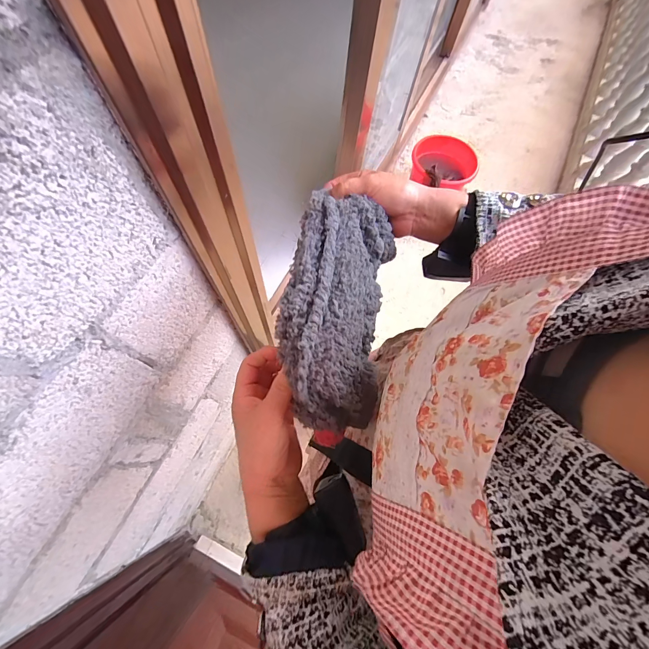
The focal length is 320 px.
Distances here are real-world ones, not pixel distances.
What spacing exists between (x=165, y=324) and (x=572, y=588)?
1.611 ft

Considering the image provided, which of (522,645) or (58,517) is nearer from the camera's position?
(522,645)

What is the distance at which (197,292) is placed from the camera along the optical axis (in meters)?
0.515

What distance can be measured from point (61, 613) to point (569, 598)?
2.660 ft

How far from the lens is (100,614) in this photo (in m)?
0.644

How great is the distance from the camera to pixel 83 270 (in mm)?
306

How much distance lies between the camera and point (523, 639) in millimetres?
105

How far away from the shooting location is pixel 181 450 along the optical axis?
29.99 inches

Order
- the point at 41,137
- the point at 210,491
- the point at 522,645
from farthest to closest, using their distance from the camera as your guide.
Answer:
the point at 210,491 → the point at 41,137 → the point at 522,645

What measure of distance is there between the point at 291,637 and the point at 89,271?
13.97 inches

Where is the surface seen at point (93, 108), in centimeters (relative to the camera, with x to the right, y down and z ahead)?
(-17.5, -16.5, 24.7)

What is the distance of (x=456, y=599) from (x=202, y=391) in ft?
2.216

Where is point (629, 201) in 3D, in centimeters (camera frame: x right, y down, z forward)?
(17.4, -7.0, 18.2)

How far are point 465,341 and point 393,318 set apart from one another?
4.830 ft

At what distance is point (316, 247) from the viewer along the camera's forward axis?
12.40 inches

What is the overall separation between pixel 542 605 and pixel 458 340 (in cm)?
12.7

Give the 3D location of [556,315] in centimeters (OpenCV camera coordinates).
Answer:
(11.7, -0.5, 16.1)

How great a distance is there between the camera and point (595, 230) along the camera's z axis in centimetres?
18.5

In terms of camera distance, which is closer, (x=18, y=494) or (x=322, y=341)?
(x=322, y=341)

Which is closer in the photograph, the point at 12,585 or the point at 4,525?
the point at 4,525

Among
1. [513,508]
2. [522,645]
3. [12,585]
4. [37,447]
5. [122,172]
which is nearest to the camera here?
[522,645]

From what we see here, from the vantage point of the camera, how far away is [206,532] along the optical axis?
1213 millimetres

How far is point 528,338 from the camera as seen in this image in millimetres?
162
